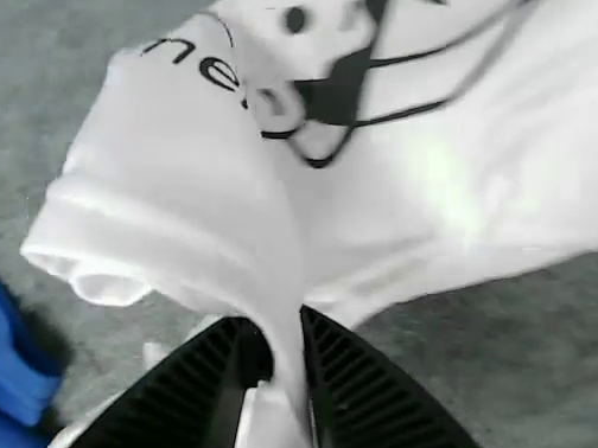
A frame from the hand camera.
Kindly provide the distance between the spot at pixel (x=406, y=213) and the spot at pixel (x=263, y=19). In millimetres, please. 86 mm
Kindly provide the distance between the spot at pixel (x=293, y=148) and the spot at pixel (x=294, y=132). In millimetres, please. 6 mm
Kindly provide the distance between the spot at pixel (x=425, y=327) and the spot at pixel (x=153, y=311). In millimetres, please. 116 mm
Looking from the camera, how much further away is the spot at pixel (x=153, y=311) than the spot at pixel (x=263, y=19)? In millimetres, please. 39 mm
Give me the depth of the spot at pixel (x=465, y=177). In millimetres, please. 198 mm
Does the spot at pixel (x=294, y=132) lie beyond 100 mm of the camera? True or false? true
